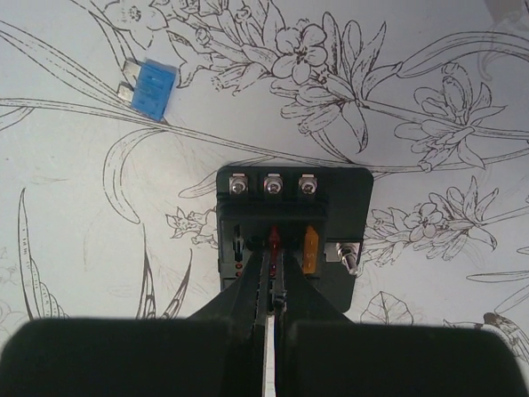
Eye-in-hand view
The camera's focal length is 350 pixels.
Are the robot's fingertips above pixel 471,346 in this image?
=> yes
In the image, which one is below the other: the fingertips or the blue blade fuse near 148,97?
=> the fingertips
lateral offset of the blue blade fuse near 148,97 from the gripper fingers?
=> 4.5 cm to the left
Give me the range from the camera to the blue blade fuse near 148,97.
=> about 13.6 cm
